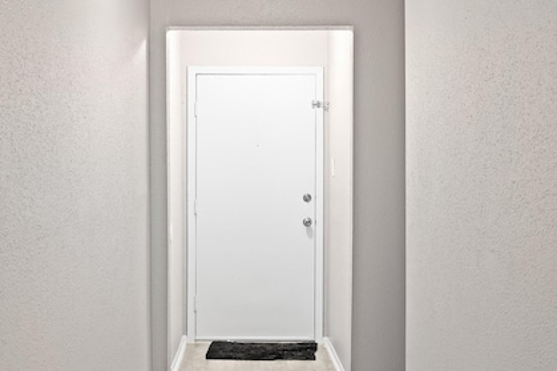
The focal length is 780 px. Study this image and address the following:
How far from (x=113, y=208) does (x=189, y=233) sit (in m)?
2.74

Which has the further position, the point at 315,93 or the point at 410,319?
the point at 315,93

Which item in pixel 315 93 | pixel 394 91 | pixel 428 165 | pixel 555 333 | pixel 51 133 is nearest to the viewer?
pixel 555 333

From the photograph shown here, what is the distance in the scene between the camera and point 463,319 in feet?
6.37

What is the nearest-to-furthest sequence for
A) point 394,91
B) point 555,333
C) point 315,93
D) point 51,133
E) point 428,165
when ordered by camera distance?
point 555,333, point 51,133, point 428,165, point 394,91, point 315,93

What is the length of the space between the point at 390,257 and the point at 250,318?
1.99 metres

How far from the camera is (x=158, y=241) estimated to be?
12.6 feet

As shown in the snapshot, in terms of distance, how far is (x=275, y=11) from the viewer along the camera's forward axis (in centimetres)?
380

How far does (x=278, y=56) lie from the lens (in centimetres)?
558

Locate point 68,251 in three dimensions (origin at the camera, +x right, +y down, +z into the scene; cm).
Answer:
(-58, 18, 214)

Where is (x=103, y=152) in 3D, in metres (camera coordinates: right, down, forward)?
(-0.60, -0.11, 2.64)

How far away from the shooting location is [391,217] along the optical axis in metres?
3.91

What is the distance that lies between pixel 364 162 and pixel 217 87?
1.98m

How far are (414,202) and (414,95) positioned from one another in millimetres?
353

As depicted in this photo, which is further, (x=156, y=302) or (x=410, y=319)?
(x=156, y=302)

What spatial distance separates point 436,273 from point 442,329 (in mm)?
160

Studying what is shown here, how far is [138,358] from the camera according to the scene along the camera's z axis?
3.48 m

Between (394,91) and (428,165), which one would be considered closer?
(428,165)

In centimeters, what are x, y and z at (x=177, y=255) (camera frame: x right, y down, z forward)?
(-70, 49, 538)

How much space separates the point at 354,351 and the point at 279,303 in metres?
1.73

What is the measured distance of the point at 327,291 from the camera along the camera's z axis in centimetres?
559

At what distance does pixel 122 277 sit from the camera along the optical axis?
3042mm

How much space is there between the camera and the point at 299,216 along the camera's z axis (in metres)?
5.59
